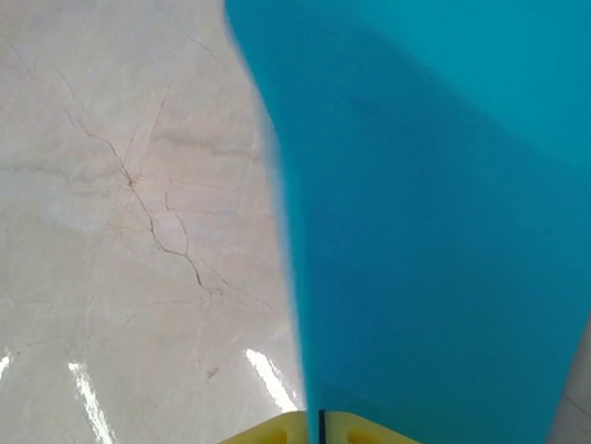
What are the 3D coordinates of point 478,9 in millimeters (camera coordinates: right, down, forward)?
(45, -52, 126)

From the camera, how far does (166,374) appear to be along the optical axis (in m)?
0.147

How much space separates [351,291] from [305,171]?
0.124ft

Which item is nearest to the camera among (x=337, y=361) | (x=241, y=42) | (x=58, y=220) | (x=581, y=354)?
(x=581, y=354)

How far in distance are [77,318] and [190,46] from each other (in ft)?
0.338

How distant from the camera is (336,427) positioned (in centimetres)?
8.0

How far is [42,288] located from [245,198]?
0.093 metres

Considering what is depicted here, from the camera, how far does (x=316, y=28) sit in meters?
0.154

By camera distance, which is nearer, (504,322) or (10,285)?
(504,322)

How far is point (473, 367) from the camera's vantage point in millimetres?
103

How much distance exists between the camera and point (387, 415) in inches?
4.33

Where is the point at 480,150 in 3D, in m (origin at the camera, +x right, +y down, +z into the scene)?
(0.042, -0.016, 0.115)

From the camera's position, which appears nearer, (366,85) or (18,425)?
(366,85)

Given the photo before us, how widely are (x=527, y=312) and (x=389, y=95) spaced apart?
6.5 cm

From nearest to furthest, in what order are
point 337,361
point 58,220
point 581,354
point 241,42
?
point 581,354
point 337,361
point 241,42
point 58,220

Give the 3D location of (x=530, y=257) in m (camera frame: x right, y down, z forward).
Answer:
(0.049, 0.007, 0.103)

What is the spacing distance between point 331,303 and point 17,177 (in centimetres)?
16.2

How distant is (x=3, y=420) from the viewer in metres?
0.178

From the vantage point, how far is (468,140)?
0.117 m

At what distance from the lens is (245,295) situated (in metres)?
0.141

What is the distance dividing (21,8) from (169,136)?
14.7 cm

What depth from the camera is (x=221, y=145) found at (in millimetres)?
162

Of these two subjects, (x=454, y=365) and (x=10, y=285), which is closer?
(x=454, y=365)
